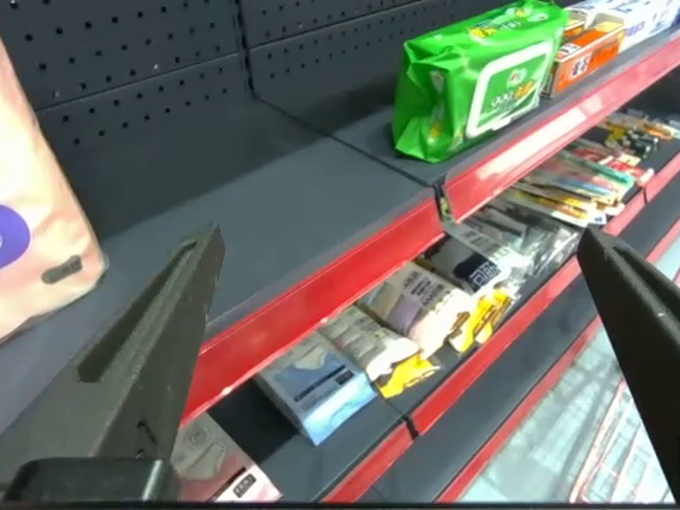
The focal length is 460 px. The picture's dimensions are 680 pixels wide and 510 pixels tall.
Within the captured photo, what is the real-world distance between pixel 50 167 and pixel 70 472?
0.284 meters

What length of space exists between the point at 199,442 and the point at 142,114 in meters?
0.428

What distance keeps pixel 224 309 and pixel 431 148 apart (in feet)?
0.799

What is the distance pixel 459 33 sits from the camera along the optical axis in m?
0.406

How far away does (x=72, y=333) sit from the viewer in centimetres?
32.1

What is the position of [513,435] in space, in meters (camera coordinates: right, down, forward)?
(0.445, 0.463, 1.158)

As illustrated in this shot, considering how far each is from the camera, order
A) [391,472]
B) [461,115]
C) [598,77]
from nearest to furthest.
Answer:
[461,115]
[598,77]
[391,472]

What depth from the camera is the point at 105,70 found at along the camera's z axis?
19.48 inches

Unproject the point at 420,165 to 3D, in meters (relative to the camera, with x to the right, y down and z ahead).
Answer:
(0.077, -0.086, 0.445)

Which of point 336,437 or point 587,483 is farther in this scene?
point 587,483

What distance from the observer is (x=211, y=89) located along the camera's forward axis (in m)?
0.572

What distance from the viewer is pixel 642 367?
0.321 ft

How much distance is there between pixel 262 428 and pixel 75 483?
2.212 ft

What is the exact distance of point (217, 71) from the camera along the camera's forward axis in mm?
570

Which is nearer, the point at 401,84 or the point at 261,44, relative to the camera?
the point at 401,84

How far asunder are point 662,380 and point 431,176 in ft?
1.157

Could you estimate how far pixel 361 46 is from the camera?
69.5cm

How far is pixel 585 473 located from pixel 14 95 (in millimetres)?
1254

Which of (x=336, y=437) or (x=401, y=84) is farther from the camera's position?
(x=336, y=437)

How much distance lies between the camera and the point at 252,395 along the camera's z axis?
0.735m

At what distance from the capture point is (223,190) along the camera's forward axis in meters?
0.439

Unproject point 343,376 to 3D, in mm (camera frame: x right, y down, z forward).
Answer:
(6, 185, 708)

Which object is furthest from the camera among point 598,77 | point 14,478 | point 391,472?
point 391,472
